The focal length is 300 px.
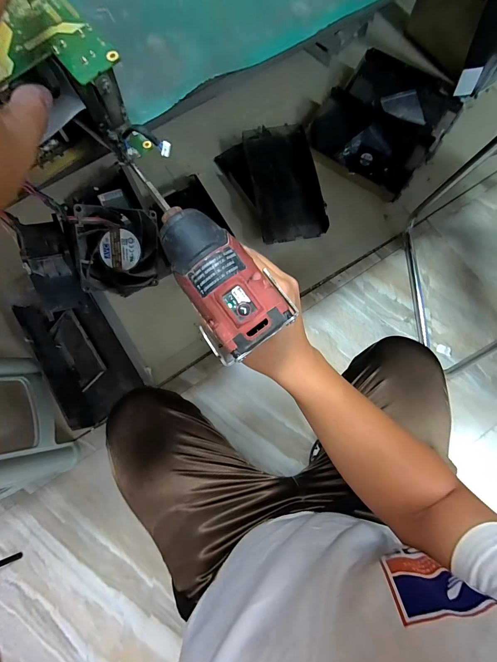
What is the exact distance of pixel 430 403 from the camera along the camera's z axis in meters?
0.51

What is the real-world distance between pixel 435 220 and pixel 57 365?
1291 millimetres

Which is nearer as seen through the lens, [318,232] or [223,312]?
[223,312]

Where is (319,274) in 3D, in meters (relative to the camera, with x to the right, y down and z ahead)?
(0.230, -0.184, 0.985)

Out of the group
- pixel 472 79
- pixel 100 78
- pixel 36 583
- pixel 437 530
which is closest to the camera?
pixel 100 78

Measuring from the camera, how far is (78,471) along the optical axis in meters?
0.88

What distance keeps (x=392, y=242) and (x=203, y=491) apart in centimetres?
95.0

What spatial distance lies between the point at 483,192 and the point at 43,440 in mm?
1548

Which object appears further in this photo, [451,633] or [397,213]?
[397,213]

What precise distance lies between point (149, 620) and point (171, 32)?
3.920ft

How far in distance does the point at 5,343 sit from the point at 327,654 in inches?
46.89

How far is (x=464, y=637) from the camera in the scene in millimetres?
192

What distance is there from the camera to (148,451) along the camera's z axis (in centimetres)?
51.9

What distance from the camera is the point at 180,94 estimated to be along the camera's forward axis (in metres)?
0.26

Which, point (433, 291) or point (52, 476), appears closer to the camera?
point (52, 476)

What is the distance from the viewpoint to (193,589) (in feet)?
1.53

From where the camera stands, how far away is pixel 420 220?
1011 mm

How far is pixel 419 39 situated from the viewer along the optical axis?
3.833 ft

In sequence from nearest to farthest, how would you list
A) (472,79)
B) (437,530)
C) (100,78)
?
(100,78), (437,530), (472,79)

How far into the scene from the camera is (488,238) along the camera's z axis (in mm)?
987

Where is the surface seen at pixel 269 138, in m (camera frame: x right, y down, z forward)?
(0.075, -0.672, 1.059)

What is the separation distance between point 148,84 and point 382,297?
2.920 feet

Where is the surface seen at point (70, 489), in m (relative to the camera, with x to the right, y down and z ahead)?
(-0.513, 0.454, 0.873)
